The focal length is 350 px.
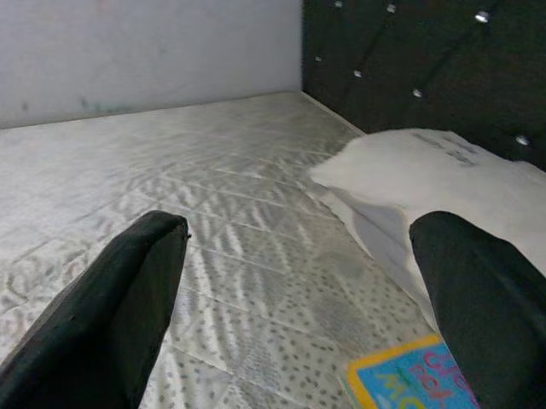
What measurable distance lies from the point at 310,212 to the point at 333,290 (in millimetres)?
217

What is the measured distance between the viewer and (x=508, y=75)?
620mm

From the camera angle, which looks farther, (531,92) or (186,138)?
(186,138)

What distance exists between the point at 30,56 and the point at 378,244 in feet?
4.040

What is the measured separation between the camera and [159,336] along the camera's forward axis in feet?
0.273

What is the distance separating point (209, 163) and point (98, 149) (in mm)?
360

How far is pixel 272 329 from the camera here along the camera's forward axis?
501mm

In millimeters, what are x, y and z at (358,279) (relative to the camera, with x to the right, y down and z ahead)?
(142, 133, 584)

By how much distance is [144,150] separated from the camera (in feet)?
3.322

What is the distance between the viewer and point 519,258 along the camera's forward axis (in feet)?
0.235

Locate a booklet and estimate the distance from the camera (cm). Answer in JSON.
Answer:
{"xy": [409, 375], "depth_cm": 43.8}

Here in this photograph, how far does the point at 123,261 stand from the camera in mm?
69

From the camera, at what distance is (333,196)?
675 mm

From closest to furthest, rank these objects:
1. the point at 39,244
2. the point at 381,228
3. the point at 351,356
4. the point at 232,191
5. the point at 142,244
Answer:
the point at 142,244 < the point at 351,356 < the point at 381,228 < the point at 39,244 < the point at 232,191

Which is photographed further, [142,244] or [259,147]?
[259,147]

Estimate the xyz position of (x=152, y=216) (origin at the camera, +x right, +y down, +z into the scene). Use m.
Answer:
(-0.030, 0.004, 0.087)

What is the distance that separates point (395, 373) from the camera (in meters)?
0.441

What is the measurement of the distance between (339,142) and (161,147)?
0.521 metres
